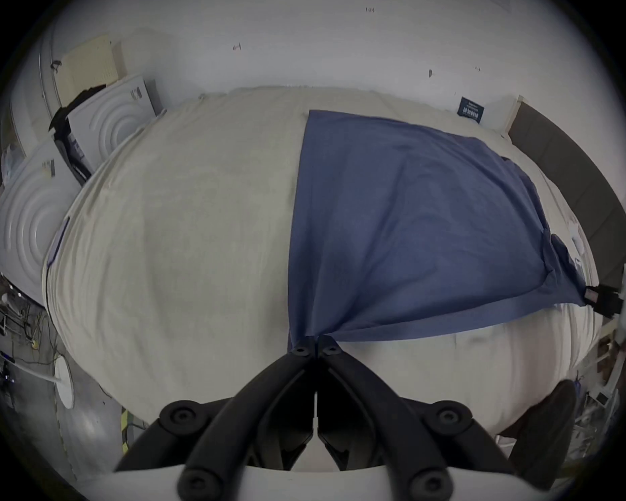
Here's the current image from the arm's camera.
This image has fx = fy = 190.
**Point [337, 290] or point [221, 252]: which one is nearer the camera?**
Point [337, 290], I think.

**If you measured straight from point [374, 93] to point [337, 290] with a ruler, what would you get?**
86.5 cm

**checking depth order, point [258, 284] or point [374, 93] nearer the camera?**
Point [258, 284] is closest.

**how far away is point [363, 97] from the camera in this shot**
Looks like 52.5 cm.

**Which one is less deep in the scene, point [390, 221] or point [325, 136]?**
Point [390, 221] sits closer.

